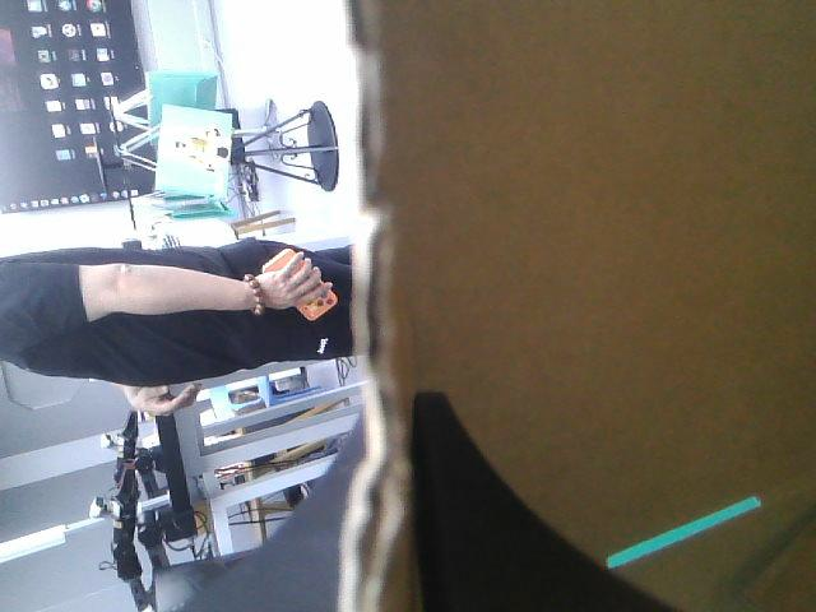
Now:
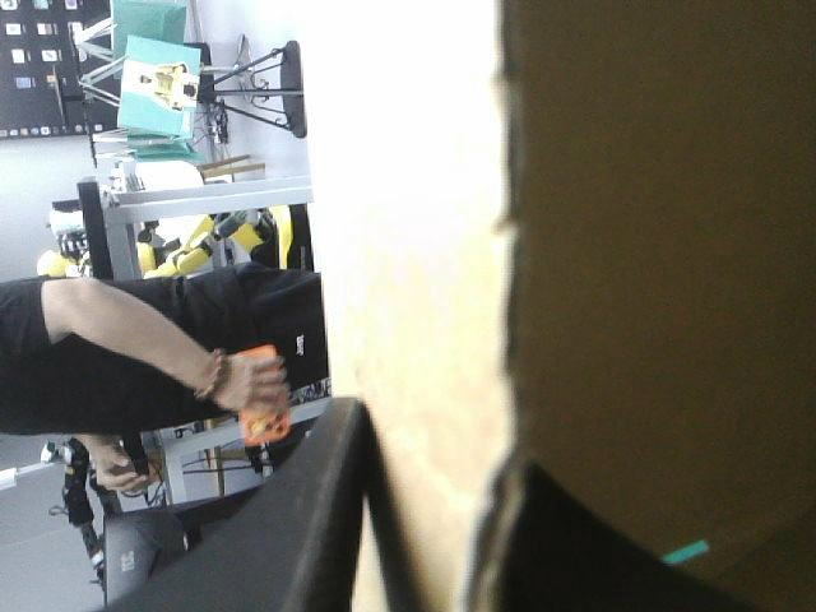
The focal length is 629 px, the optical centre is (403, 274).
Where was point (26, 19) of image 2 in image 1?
[65, 96]
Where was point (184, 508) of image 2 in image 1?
[230, 558]
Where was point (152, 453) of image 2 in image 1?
[198, 505]
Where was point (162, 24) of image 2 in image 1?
[195, 93]
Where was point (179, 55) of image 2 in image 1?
[211, 120]
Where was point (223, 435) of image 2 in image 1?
[264, 486]
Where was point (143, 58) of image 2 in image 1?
[178, 124]
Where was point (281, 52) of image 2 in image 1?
[307, 113]
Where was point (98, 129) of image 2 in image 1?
[135, 194]
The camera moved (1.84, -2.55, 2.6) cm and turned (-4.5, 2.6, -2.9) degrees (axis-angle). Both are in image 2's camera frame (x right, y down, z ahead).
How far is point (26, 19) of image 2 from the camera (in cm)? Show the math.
Match in image 1: (65, 96)
Lens distortion: small
Corrected for the turn = (65, 96) rotated by (4.5, -2.6, 2.9) degrees = (29, 17)
Shift in x = 29 - 26 = 3 px, too small to triangulate
Estimated depth: about 405.2 cm
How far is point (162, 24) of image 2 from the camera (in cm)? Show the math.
Match in image 1: (195, 93)
Lens distortion: small
Corrected for the turn = (195, 93) rotated by (4.5, -2.6, 2.9) degrees = (168, 23)
Shift in x = 168 - 162 = 6 px, too small to triangulate
Estimated depth: about 341.2 cm
